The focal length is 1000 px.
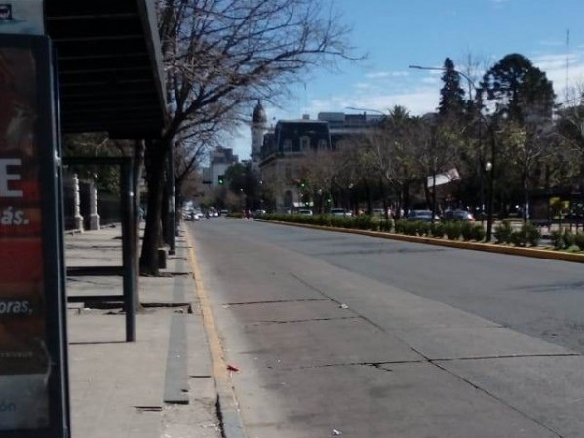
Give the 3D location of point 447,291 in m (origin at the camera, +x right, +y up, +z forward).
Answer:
(3.03, -1.40, 19.31)

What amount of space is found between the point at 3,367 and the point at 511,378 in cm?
631

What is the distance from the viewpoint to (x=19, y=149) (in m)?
4.68

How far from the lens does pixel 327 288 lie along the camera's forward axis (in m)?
20.6

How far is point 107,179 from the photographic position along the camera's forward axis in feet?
187

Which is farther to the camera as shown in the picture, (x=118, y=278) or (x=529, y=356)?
(x=118, y=278)

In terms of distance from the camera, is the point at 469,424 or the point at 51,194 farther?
the point at 469,424

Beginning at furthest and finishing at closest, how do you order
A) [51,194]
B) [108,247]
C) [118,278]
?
[108,247], [118,278], [51,194]

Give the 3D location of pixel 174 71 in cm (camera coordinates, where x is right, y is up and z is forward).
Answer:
(-221, 276, 1882)

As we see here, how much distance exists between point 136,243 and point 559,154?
5063cm

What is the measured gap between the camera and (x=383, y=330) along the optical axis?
1378 centimetres

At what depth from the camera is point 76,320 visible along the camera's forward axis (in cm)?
1504

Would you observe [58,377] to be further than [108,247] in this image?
No

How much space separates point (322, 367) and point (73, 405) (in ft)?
10.6

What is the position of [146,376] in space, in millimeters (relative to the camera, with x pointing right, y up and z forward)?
(-1455, -1576, 10112)

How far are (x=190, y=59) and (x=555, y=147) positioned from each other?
41.9m

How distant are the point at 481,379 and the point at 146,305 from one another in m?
8.33

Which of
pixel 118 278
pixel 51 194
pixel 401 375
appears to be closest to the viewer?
pixel 51 194

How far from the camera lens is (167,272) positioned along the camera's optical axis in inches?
971

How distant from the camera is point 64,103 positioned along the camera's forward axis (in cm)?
955

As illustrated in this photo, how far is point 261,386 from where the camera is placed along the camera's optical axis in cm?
1020

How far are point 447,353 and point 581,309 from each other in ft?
15.6

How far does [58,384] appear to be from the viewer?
4.85 m
